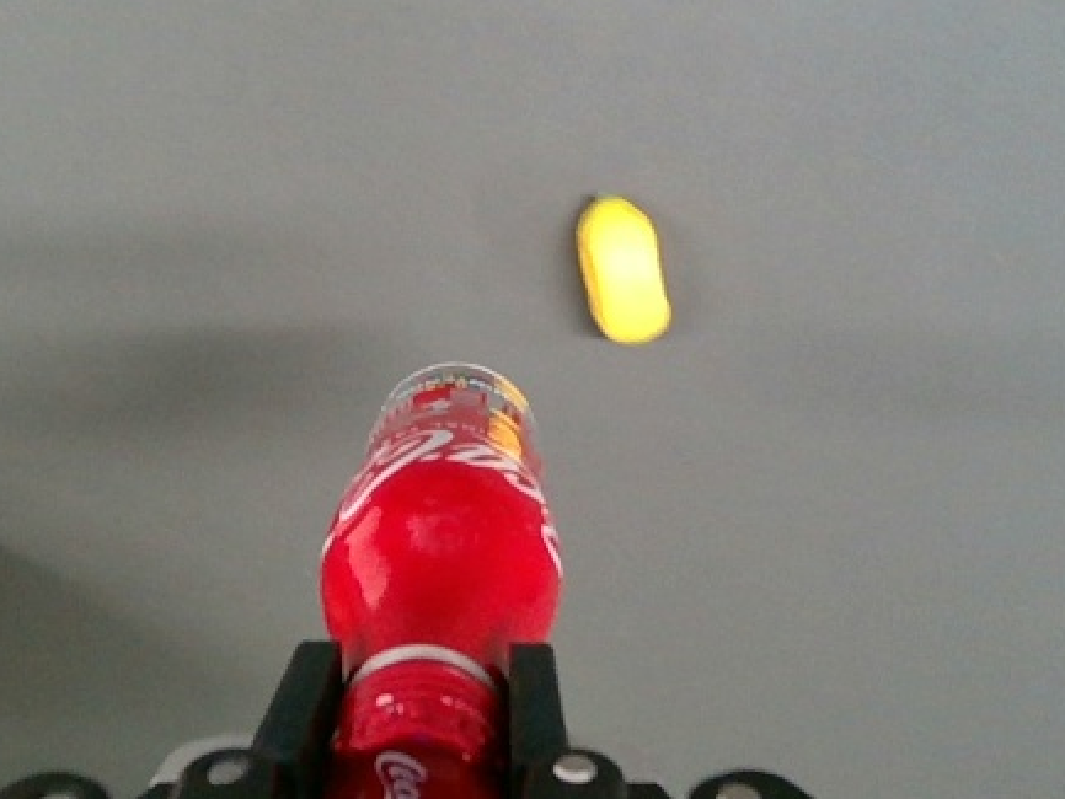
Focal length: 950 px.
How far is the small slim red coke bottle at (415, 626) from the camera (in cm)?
18.5
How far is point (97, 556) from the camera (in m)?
0.632
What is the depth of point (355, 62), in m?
0.520
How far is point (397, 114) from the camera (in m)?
0.532
